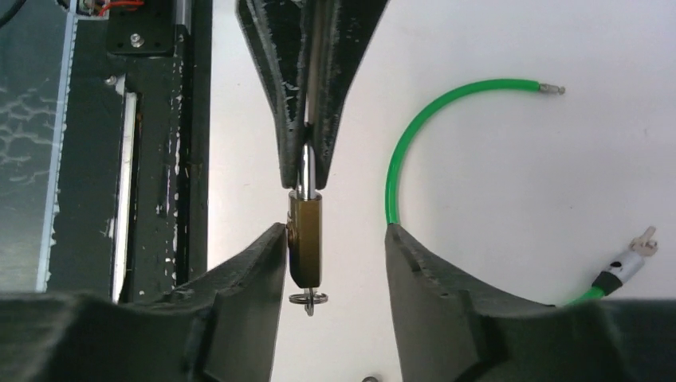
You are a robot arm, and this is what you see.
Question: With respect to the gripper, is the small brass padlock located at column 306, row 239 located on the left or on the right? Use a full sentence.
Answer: The small brass padlock located at column 306, row 239 lies to the gripper's left.

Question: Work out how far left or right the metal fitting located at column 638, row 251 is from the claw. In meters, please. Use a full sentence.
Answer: The left/right displacement of the metal fitting located at column 638, row 251 relative to the tool tip is 0.332 m to the right.

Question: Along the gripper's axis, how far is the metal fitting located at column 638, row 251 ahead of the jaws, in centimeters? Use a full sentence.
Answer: The fingertips would draw even with the metal fitting located at column 638, row 251 after a forward move of 10.3 cm.

